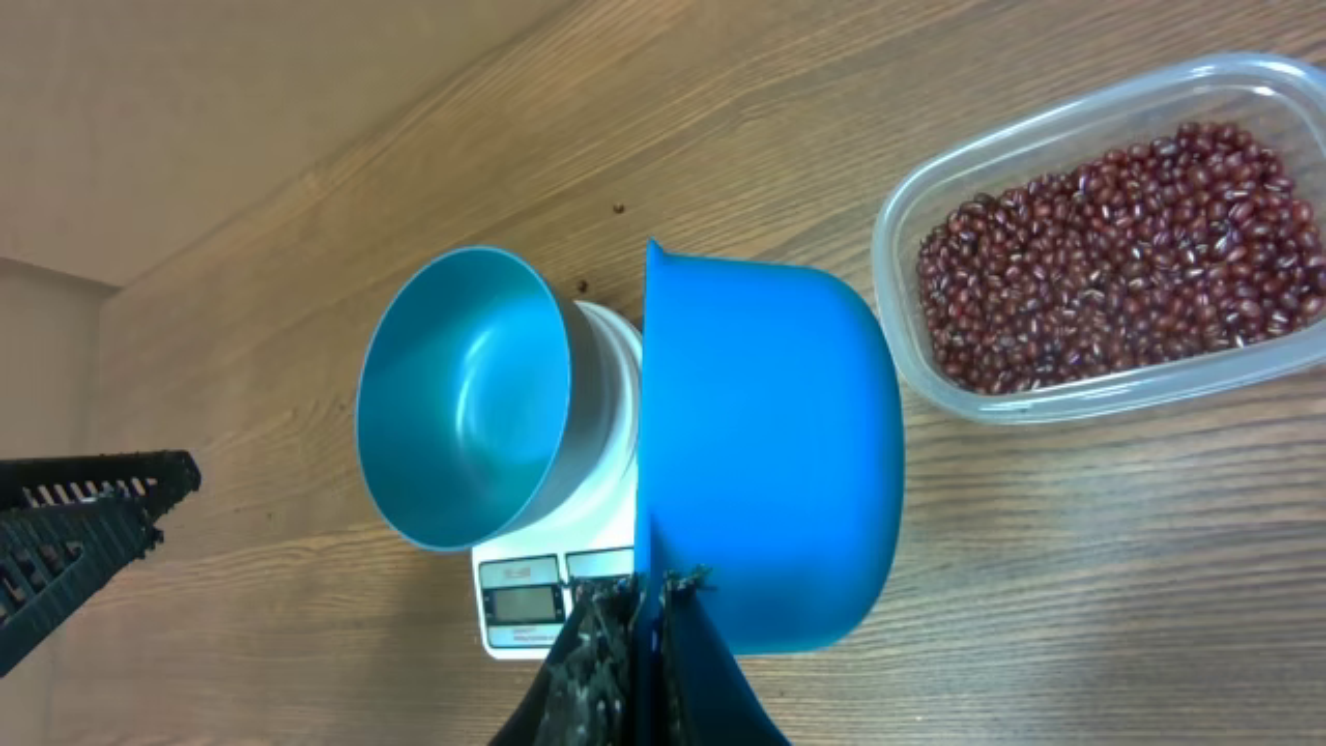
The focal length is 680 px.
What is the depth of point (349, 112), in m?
0.62
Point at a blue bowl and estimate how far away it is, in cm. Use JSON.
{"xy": [481, 407], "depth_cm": 43.8}
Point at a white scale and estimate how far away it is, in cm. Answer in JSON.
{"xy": [577, 546], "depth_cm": 40.3}
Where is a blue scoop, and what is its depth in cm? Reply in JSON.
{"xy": [771, 411], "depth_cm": 10.3}
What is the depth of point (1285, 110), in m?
0.23
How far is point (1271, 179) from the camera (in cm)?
24.7
